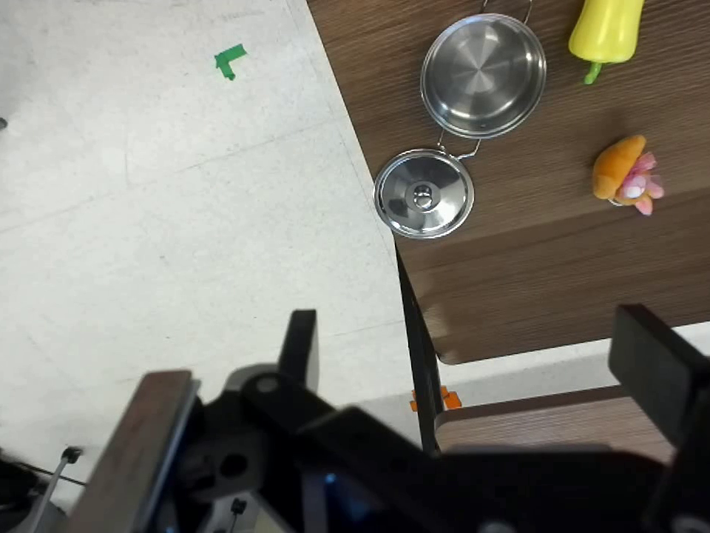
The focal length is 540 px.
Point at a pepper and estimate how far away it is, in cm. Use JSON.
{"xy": [605, 30], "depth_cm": 42.7}
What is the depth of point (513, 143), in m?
0.509
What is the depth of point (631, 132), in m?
0.490
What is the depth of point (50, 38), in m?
1.225
